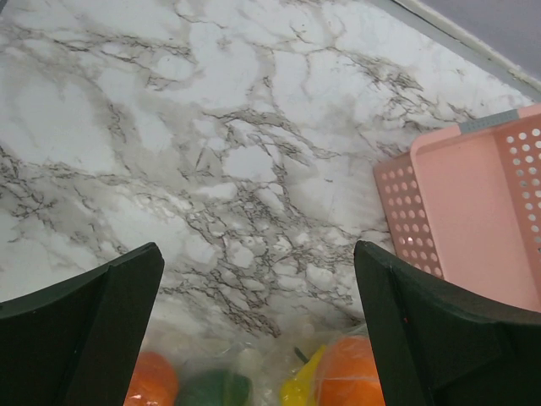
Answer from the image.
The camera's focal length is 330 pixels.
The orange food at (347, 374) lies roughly 16.2 centimeters from the fingertips.
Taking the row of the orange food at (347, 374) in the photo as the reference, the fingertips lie above it.
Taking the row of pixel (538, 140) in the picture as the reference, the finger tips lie below it.
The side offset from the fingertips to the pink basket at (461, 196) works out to 24.9 centimeters right.
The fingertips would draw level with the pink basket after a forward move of 19.7 centimeters.
